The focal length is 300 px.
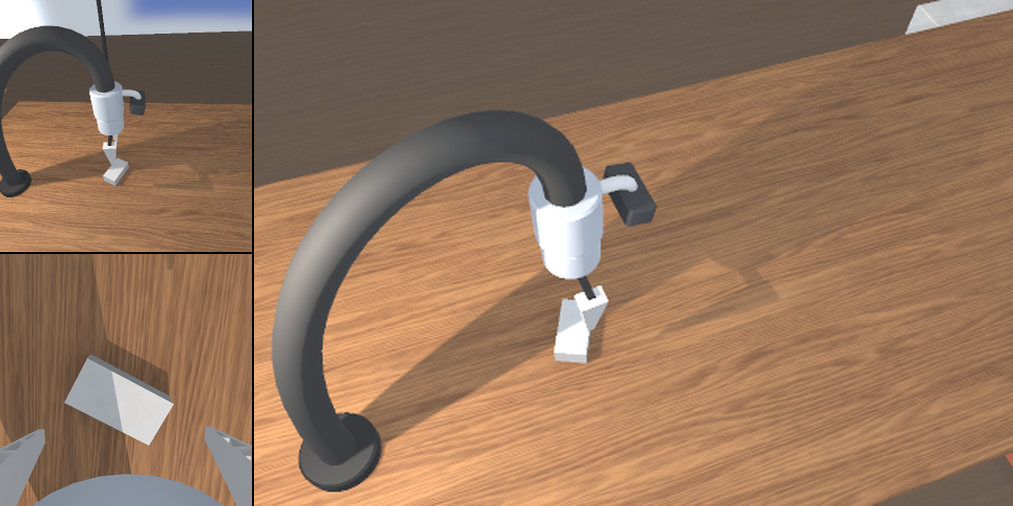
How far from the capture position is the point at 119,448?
0.276 metres

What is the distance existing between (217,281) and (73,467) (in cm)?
20.8

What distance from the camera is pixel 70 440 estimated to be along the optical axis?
0.274m

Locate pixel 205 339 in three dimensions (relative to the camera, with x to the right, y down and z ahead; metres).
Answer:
(0.068, -0.035, 0.255)

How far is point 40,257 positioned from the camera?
9.47 inches

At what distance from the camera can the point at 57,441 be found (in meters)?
0.274

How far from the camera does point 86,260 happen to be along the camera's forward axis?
0.791 feet

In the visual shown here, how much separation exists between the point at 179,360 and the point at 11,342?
5.71 inches

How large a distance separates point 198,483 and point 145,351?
137 mm

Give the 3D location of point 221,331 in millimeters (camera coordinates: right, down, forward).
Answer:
(81, -41, 254)

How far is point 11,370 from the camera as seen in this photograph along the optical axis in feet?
0.853

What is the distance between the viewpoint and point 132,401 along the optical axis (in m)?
0.240

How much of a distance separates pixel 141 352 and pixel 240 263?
0.108 meters

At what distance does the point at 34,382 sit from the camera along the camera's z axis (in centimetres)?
26.3

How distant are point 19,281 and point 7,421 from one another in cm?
12.3

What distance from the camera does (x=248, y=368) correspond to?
0.856ft

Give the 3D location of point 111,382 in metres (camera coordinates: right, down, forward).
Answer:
(-0.011, 0.002, 0.237)

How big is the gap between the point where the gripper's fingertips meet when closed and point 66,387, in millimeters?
115
